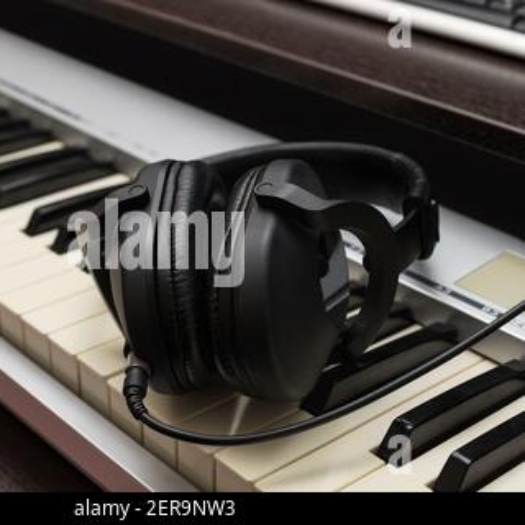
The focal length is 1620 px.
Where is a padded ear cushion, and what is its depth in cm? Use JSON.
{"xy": [184, 274], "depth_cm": 65.8}
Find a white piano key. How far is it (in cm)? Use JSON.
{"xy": [307, 442], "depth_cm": 68.6}
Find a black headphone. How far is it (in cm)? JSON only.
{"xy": [276, 264], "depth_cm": 64.6}
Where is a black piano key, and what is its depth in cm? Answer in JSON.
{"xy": [376, 368], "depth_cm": 71.9}
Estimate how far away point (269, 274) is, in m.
0.644
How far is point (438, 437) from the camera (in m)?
0.684
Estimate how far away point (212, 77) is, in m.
0.941
